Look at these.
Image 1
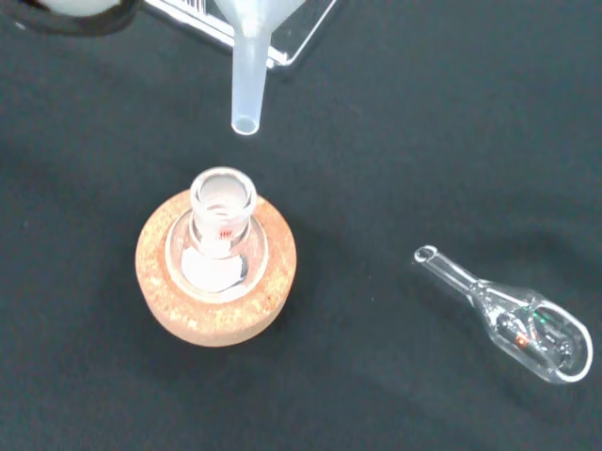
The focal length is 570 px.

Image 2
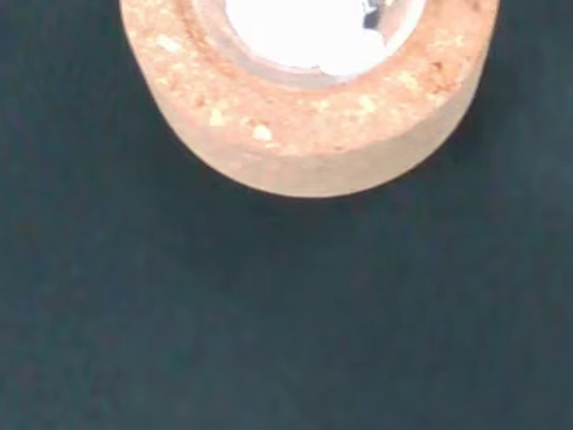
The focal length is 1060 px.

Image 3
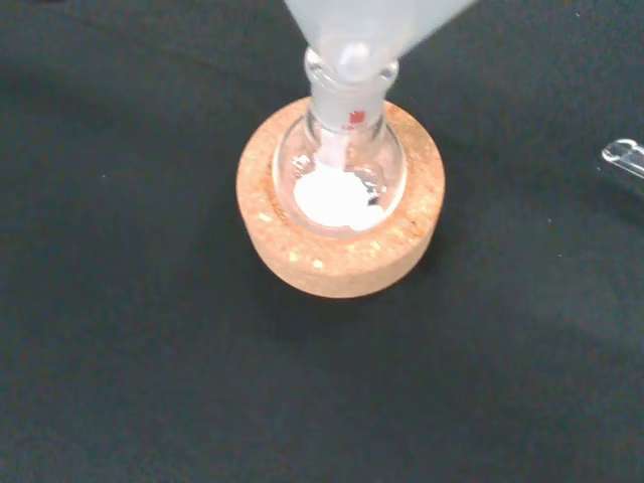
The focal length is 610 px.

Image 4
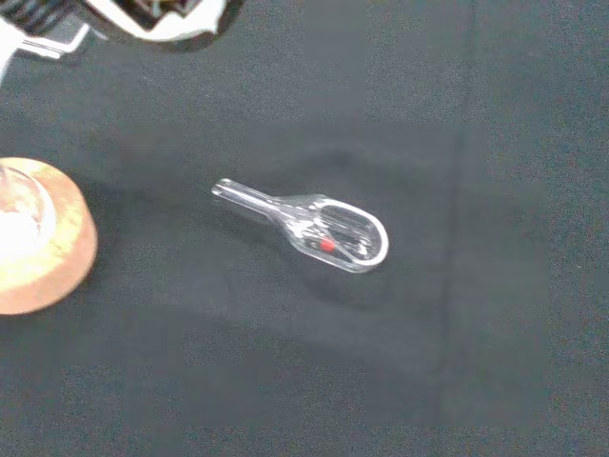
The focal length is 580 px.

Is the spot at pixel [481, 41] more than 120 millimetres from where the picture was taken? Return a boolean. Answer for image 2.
true
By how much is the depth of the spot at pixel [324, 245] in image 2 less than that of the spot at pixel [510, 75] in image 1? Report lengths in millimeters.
163
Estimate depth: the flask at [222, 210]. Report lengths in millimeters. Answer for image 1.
228
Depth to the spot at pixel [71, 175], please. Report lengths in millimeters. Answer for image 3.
264
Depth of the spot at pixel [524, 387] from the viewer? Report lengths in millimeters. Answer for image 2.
220
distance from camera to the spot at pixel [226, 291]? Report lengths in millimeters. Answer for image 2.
229
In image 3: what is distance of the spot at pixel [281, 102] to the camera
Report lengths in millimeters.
277
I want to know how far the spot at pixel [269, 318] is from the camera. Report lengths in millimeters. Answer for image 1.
286
